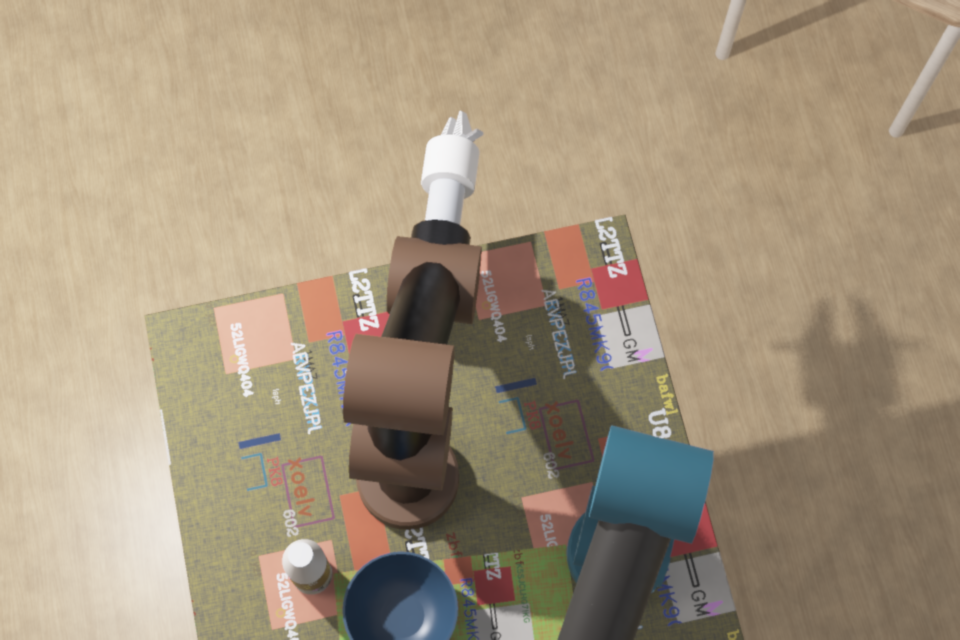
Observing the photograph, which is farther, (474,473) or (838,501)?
(838,501)

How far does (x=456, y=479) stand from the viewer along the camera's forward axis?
202.6cm

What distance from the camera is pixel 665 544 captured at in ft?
5.323

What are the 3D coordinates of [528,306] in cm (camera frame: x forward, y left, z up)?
(214.1, -6.8, 1.9)

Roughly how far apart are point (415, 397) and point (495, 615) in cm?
43.7

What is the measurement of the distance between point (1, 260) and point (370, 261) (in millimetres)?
714

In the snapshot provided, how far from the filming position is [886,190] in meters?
3.028

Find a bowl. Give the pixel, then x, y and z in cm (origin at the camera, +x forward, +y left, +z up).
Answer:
(400, 600), at (200.2, 10.4, -36.5)

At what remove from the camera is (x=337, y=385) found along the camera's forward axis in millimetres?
2103

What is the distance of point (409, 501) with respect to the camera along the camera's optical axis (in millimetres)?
2004

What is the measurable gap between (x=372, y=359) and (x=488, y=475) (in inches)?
16.38

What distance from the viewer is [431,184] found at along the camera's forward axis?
6.828 feet

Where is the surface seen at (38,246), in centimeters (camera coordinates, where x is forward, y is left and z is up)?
(298.6, 85.7, 14.3)

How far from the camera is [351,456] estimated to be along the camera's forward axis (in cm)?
182.7

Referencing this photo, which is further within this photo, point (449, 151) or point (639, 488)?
point (449, 151)

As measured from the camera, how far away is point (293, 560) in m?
1.883

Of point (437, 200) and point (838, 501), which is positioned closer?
point (437, 200)

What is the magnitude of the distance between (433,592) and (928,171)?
1.553 metres
